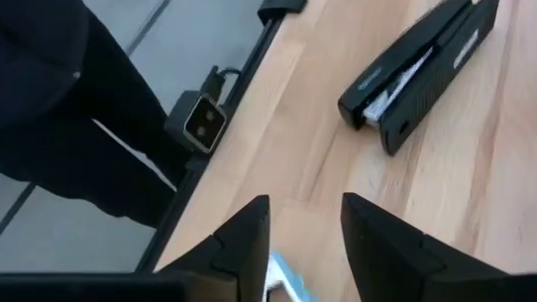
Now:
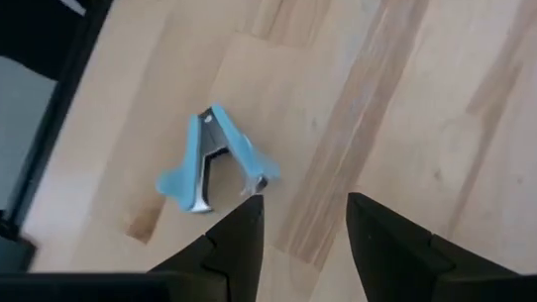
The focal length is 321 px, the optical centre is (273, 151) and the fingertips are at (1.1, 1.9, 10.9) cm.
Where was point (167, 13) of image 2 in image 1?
[239, 184]
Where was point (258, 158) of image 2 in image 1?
[304, 292]
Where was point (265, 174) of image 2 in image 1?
out of view
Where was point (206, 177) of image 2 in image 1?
out of view
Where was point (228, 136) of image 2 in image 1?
[283, 273]
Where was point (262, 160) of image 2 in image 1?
[307, 293]
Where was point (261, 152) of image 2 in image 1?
[306, 286]
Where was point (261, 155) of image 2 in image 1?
[306, 289]
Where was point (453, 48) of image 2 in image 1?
[432, 214]
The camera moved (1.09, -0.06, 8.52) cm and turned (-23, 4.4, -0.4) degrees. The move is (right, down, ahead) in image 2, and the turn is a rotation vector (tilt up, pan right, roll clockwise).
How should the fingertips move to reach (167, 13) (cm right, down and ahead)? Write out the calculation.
Same point in image 1: (239, 184)
Lens distortion: small
With the camera's turn undone = (239, 184) rotated by (23, -4.4, 0.4) degrees = (212, 51)
Disparity in x = 212 - 167 = 45 px
Pixels from centre = 212 - 273 = -61 px
Depth = (focal length * move right - pixels from centre * move ahead) / disparity = (321 * 1.09 - (-61) * 8.52) / 45 = (349.89 - (-519.72)) / 45 = 869.61 / 45 = 19.3 cm
Right of the camera = (x - centre x) * depth / focal length = (167 - 273) * 19.3 / 321 = -6.4 cm
Down from the camera = (y - centre y) * depth / focal length = (13 - 151) * 19.3 / 321 = -8.3 cm
From the fingertips = (right, down, depth) - fingertips = (-6.4, -8.3, 19.3) - (1.1, 1.9, 10.9) = (-7.5, -10.2, 8.4) cm
Between the fingers? no
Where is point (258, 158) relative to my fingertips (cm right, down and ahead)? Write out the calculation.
Same point in image 1: (304, 292)
Lens distortion: small
With the camera's turn undone = (304, 292) rotated by (23, -4.4, 0.4) degrees = (277, 155)
Disparity in x = 277 - 258 = 19 px
Pixels from centre = 277 - 273 = 4 px
Depth = (focal length * move right - pixels from centre * move ahead) / disparity = (321 * 1.09 - 4 * 8.52) / 19 = (349.89 - 34.08) / 19 = 315.81 / 19 = 16.6 cm
Right of the camera = (x - centre x) * depth / focal length = (258 - 273) * 16.6 / 321 = -0.8 cm
Down from the camera = (y - centre y) * depth / focal length = (158 - 151) * 16.6 / 321 = 0.4 cm
From the fingertips = (right, down, depth) - fingertips = (-0.8, 0.4, 16.6) - (1.1, 1.9, 10.9) = (-1.9, -1.5, 5.7) cm
Between the fingers? no
